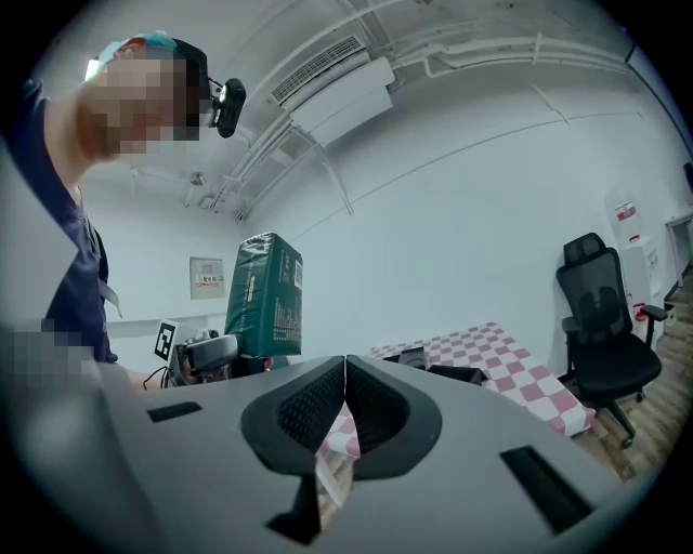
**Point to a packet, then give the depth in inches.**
column 263, row 295, 7.2 inches

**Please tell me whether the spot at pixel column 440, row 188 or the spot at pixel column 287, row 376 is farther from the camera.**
spot at pixel column 440, row 188

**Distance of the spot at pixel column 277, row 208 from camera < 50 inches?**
no

